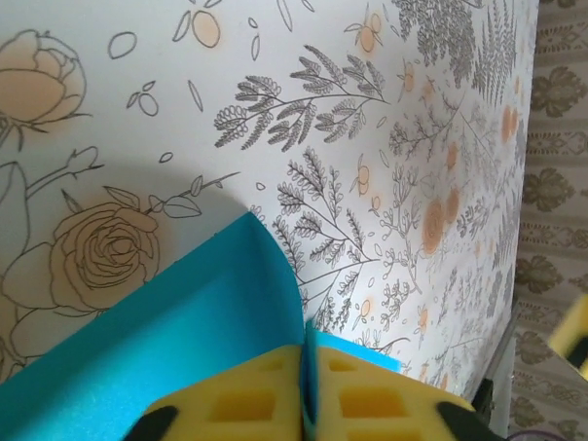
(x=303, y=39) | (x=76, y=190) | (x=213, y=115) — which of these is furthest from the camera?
(x=303, y=39)

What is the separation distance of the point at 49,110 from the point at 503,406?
75.4cm

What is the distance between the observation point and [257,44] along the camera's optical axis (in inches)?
4.70

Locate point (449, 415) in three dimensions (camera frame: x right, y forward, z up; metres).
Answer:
(0.024, 0.058, -0.031)

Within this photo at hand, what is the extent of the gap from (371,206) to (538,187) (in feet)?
1.672

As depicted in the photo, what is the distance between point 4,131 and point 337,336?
0.488 feet

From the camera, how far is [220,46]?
10.9cm

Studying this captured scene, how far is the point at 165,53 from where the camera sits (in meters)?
0.096

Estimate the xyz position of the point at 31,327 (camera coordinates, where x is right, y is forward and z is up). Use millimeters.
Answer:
(-55, 80, -23)

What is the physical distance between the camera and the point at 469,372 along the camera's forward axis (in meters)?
0.410

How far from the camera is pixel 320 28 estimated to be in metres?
0.142

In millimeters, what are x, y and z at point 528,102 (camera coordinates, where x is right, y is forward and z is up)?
(300, 479, 151)

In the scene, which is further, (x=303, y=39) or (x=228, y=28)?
(x=303, y=39)

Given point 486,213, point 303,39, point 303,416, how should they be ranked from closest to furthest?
point 303,416 → point 303,39 → point 486,213

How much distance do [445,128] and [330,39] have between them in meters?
0.143

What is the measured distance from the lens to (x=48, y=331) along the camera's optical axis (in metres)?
0.082

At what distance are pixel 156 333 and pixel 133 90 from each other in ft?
0.206

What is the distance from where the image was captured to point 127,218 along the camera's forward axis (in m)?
0.093

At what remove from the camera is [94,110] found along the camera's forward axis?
0.278 feet

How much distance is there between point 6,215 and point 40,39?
0.035m

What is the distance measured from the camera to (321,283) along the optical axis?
6.41 inches

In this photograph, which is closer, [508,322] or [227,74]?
[227,74]

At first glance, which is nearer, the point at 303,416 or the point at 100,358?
the point at 303,416
